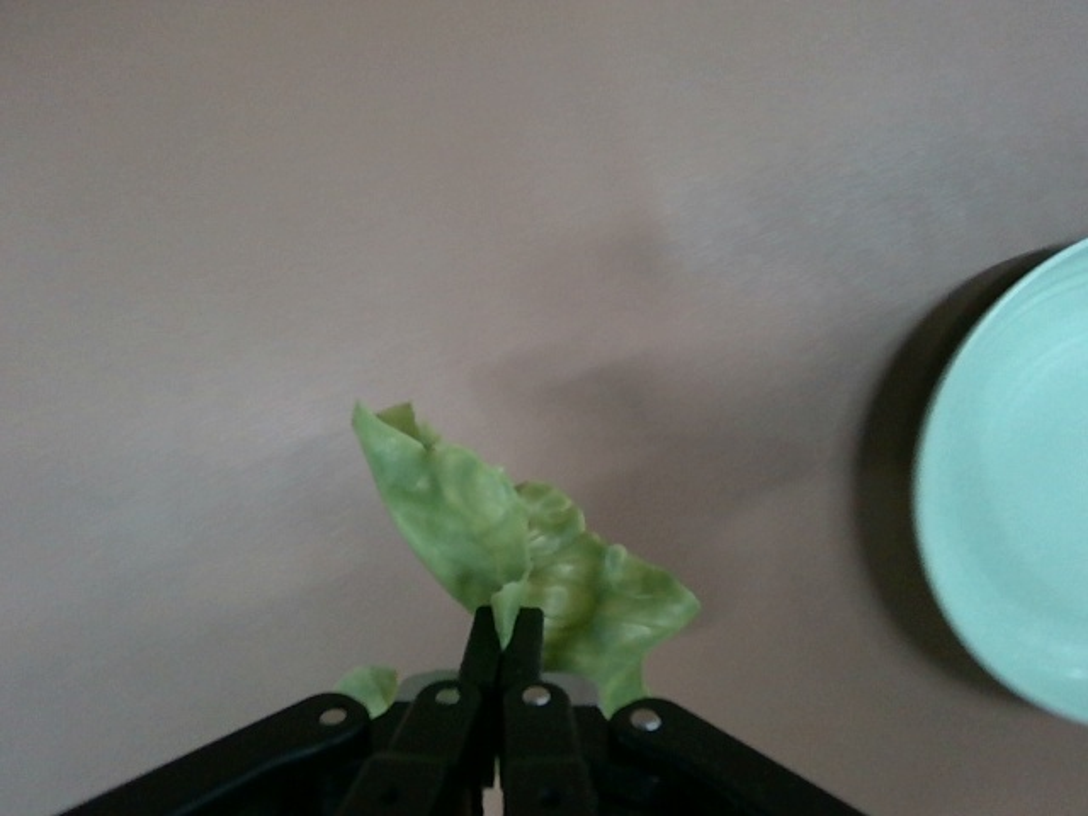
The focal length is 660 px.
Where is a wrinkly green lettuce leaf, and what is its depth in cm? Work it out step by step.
Location: (507, 544)
Edge pixels: (357, 434), (645, 653)
Span in pixels = sqrt((645 - 357)^2 + (653 - 434)^2) = 362 px
Actual span ≈ 8.3 cm
Depth = focal length * actual span / span in pixels = 660 * 8.3 / 362 = 15.1 cm
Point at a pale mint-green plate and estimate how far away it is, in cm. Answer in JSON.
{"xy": [1003, 446], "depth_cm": 25.7}
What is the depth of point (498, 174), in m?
0.26
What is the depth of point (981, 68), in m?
0.26
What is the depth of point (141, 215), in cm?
25.6
